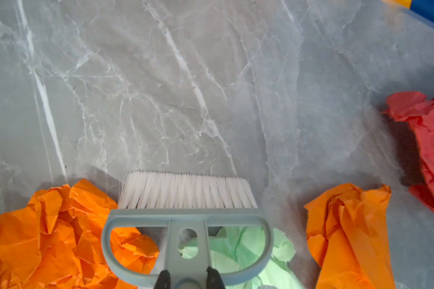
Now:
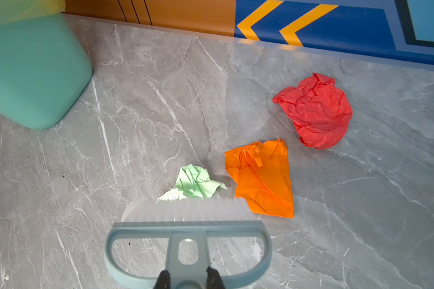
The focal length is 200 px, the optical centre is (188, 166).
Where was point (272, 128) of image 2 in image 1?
[367, 159]
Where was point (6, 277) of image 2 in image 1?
out of view
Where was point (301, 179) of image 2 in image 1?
[399, 253]
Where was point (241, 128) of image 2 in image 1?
[319, 149]
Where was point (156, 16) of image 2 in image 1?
out of view
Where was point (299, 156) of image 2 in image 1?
[399, 213]
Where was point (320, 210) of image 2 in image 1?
out of view
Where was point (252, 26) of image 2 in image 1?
out of view
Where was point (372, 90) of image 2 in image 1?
out of view
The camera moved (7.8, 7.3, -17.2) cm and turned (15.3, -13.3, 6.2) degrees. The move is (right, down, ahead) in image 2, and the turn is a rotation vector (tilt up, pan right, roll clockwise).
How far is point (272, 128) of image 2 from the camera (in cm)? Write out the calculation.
Same point in image 1: (367, 159)
Lens distortion: small
Corrected for the turn = (367, 159) rotated by (-15.3, 13.3, -6.2) degrees = (480, 191)
Parallax in x = 480 - 272 = 208 px
Pixels from centre = 480 - 188 = 292 px
Depth = (focal length * move right - pixels from centre * move ahead) / parallax = (200 * 7.8 - 292 * (-17.2)) / 208 = (1560 - (-5022.4)) / 208 = 6582.4 / 208 = 31.6 cm
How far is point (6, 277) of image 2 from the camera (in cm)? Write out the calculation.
Same point in image 1: out of view, so can't triangulate
Estimated depth ≈ 30.1 cm
